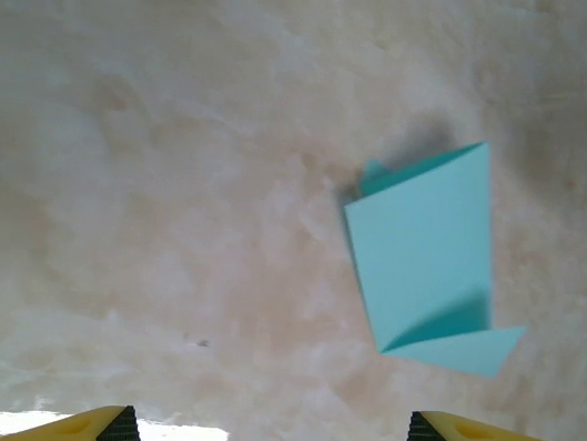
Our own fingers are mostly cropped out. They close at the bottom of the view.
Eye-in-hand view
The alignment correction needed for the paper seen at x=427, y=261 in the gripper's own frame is 9.4 cm to the right and 4.0 cm down.
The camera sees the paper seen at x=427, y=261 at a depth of 26.6 cm.
